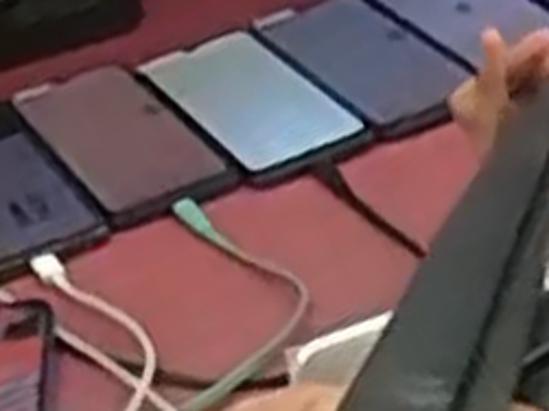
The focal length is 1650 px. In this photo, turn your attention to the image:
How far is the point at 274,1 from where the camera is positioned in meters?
1.06

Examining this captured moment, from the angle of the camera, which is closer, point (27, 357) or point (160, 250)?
point (27, 357)

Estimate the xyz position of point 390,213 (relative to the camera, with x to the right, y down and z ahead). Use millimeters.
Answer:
(62, 4, 877)

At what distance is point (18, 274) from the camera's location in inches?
31.68

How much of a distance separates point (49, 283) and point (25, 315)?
0.04 meters

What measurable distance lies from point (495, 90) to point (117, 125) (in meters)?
0.38

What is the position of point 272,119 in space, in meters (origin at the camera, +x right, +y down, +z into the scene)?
(-0.001, -0.048, 0.928)

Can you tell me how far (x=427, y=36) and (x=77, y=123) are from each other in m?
0.21

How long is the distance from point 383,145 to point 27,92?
0.732 feet

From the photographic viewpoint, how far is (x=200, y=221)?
84.4 cm

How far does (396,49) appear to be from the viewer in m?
0.97

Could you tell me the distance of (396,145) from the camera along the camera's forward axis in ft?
2.86

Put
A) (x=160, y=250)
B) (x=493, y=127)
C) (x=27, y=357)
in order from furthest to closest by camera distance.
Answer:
1. (x=160, y=250)
2. (x=27, y=357)
3. (x=493, y=127)

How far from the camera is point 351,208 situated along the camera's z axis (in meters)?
0.85

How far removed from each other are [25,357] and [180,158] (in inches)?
9.04

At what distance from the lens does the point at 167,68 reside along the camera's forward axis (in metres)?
0.96

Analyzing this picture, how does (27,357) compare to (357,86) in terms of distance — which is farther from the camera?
(357,86)

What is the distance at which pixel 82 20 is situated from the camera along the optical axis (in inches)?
39.73

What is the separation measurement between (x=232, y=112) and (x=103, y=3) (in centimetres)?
12.9

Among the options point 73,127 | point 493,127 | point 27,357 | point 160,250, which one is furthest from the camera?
point 73,127

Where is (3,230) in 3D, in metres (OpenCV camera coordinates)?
(-0.135, 0.013, 0.822)

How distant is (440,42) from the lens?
3.182 feet

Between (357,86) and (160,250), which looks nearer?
(160,250)
